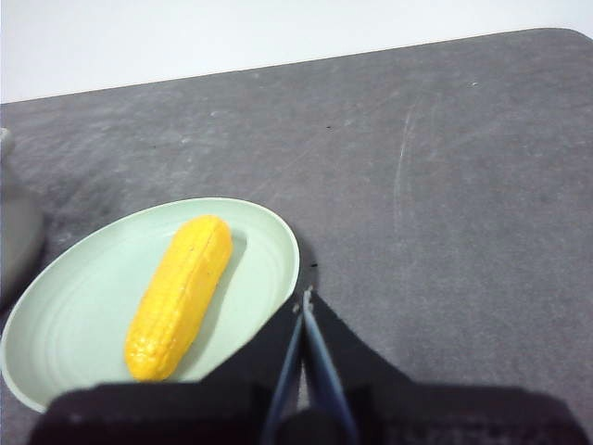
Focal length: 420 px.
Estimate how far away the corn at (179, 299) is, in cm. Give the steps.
Actual size: about 3.9 cm
Edge pixels: (149, 286), (205, 310)
Size in the image = sqrt((205 - 149)^2 + (310 - 286)^2) = 61 px
Depth = focal length * actual size / size in the image = 420 * 3.9 / 61 = 26.9 cm
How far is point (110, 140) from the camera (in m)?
0.59
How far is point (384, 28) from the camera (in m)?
0.70
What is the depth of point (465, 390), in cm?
5.7
